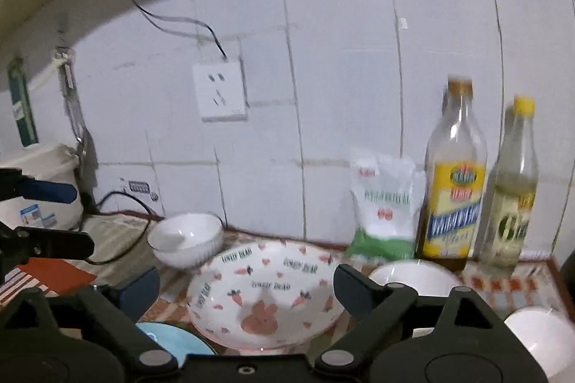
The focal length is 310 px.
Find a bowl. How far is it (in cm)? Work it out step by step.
Pixel: (175, 238)
Edge pixels: (147, 241), (222, 241)
Apparent size = 222 − 147 = 75 px
Actual size ≈ 11.7 cm
Distance = focal length × actual size / apparent size = 310 × 11.7 / 75 = 48.4 cm
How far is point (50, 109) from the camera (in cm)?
69.3
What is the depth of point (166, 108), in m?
0.53
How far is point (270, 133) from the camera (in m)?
0.47
